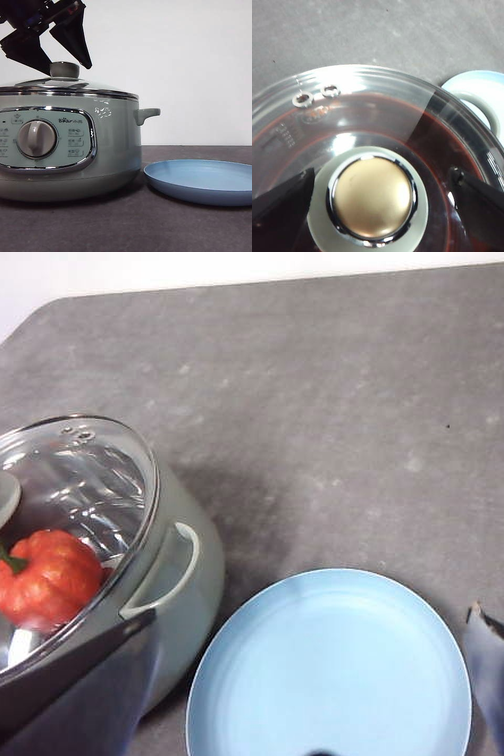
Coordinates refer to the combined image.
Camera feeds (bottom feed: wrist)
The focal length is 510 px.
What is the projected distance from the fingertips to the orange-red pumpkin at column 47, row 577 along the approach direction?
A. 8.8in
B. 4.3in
A.
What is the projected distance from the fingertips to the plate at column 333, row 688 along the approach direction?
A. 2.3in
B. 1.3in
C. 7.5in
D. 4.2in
C.
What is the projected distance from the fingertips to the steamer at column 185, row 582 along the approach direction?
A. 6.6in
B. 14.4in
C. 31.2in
A.
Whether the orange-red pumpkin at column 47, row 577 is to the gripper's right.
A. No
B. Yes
A.
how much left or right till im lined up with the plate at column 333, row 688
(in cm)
1.5cm right
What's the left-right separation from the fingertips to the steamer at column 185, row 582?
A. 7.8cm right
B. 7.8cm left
B.
